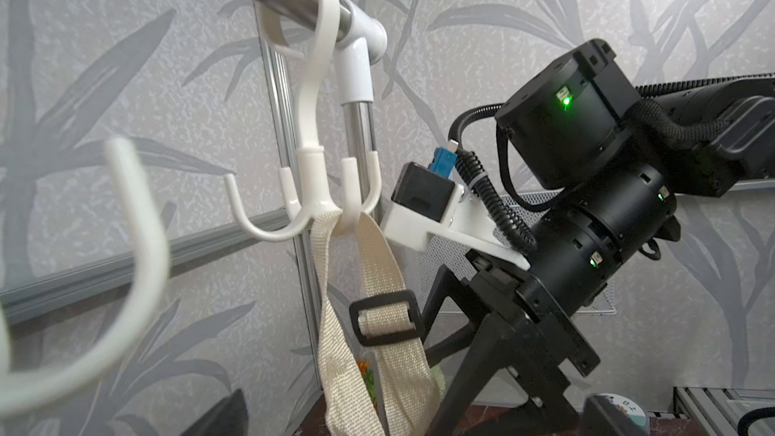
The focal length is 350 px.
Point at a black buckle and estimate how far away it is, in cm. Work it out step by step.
Location: (375, 301)
Edges: (351, 324), (419, 313)
Span in the image = sqrt((419 - 351)^2 + (324 - 313)^2) = 69 px
True span ≈ 3.9 cm
Depth = focal length * true span / span in the image = 350 * 3.9 / 69 = 19.8 cm
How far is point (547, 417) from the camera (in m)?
0.177
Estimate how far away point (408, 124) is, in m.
0.697
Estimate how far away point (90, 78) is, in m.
0.416
